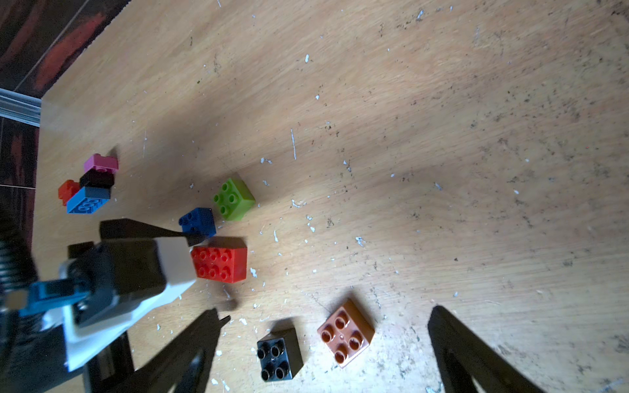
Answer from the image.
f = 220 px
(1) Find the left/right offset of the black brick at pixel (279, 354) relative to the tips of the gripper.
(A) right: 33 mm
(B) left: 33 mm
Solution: (B) left: 33 mm
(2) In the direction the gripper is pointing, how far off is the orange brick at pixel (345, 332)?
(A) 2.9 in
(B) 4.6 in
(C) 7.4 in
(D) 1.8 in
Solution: (D) 1.8 in
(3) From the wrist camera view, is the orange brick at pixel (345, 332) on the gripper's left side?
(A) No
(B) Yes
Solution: (A) No
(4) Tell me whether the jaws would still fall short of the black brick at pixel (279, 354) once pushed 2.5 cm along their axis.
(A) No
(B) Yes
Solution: (B) Yes
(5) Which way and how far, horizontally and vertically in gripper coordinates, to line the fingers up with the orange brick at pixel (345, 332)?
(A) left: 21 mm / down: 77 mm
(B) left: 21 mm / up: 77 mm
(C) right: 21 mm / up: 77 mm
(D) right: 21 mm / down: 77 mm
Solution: (D) right: 21 mm / down: 77 mm
